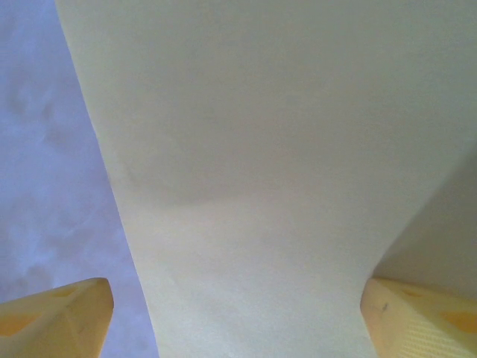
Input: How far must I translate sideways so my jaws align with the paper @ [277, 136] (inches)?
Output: right by 0.4
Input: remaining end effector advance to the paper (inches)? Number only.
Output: 0.7
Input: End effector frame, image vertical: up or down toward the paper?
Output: up
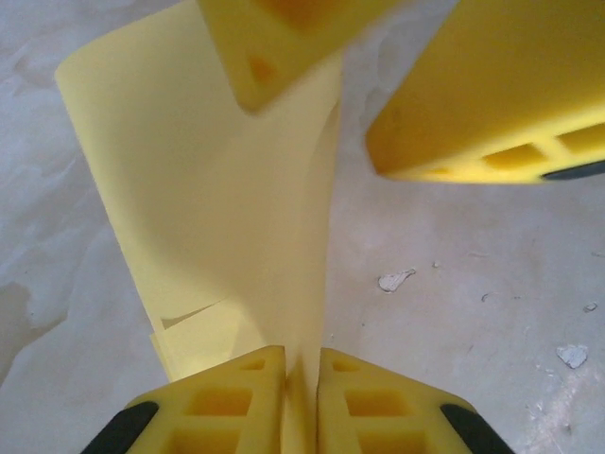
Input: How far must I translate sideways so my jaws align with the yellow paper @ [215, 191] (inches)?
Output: left by 1.1
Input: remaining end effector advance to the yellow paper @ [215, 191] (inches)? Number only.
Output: 2.0
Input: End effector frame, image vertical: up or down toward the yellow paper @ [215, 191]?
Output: up
